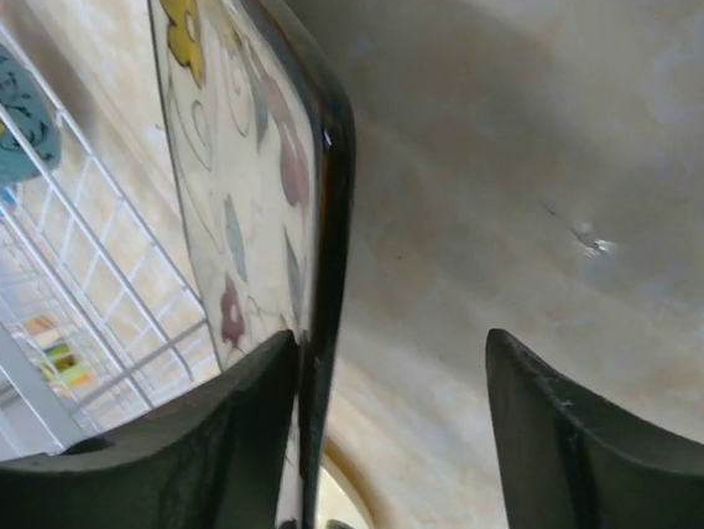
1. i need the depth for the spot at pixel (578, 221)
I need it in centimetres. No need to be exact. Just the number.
15
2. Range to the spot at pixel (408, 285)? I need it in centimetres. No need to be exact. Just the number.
22
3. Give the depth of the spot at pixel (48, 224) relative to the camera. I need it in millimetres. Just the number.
539
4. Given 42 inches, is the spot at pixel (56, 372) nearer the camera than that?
Yep.
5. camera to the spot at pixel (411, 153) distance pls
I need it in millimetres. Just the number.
184
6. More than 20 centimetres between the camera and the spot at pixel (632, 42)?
Nope.
